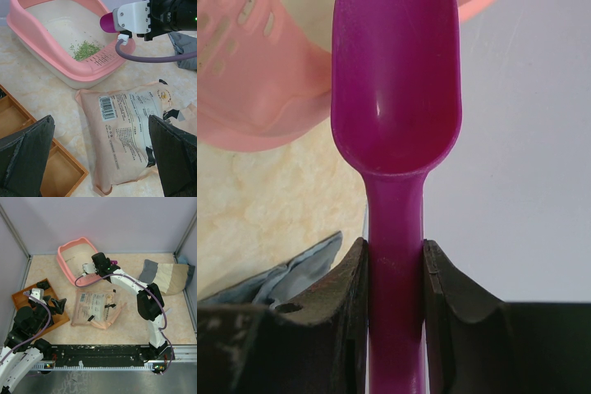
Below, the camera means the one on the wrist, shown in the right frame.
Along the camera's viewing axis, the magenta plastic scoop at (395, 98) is 145 mm out.
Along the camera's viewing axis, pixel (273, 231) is 370 mm out.
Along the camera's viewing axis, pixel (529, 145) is 348 mm out.
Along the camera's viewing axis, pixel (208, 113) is 137 mm out.
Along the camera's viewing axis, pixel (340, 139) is 139 mm out.
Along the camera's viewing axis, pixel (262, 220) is 344 mm out.
